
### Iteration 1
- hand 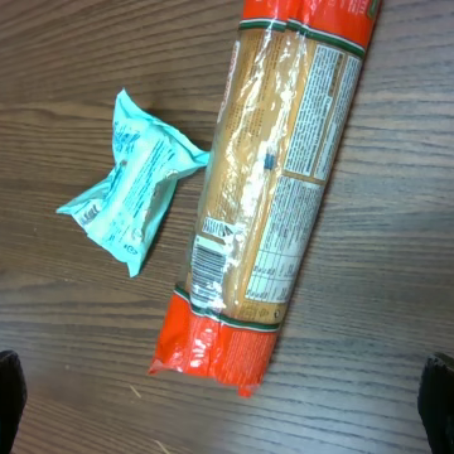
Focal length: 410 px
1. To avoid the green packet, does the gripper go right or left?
right
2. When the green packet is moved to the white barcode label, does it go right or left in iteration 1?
right

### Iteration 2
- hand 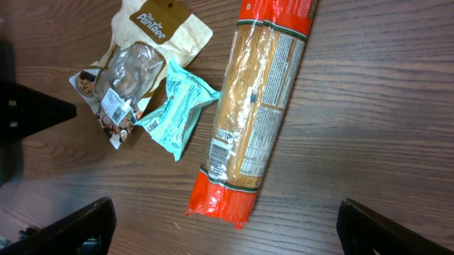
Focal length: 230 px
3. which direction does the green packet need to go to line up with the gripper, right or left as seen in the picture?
right
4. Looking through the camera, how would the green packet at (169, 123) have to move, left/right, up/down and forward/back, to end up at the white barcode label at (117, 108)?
9.0cm left / 2.3cm up / 4.0cm forward

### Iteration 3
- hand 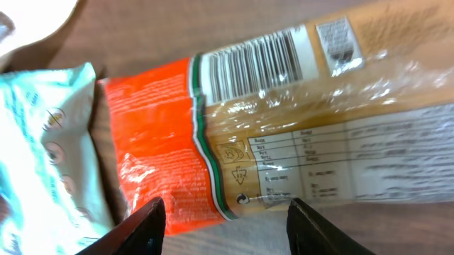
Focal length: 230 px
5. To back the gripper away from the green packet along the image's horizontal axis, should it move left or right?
right
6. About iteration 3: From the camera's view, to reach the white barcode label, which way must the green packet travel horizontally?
right
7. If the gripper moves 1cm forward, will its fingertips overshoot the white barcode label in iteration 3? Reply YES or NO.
NO
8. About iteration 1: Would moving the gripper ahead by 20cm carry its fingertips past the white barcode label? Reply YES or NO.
YES
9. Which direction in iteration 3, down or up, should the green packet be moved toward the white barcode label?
up
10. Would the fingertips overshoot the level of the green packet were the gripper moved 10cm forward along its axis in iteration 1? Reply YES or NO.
NO
